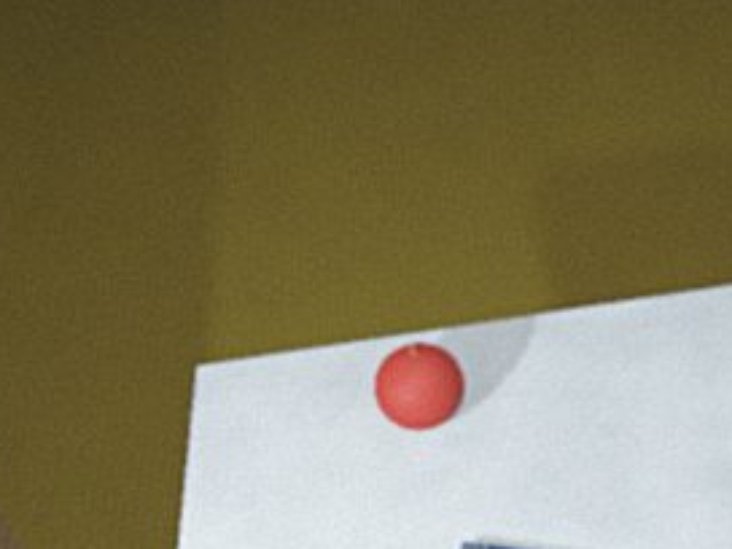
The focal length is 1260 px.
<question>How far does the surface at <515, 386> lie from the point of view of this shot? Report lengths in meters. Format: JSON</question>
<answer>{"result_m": 1.03}</answer>
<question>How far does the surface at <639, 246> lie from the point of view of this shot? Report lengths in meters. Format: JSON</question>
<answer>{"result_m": 2.34}</answer>
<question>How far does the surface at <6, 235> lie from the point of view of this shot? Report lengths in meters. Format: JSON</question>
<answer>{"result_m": 2.70}</answer>
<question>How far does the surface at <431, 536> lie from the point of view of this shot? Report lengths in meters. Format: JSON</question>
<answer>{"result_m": 0.92}</answer>
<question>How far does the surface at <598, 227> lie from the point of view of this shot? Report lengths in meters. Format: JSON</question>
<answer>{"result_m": 2.40}</answer>
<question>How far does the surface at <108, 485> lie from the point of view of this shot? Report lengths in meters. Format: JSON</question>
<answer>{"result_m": 2.10}</answer>
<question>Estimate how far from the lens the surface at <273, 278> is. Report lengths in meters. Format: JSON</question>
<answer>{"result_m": 2.45}</answer>
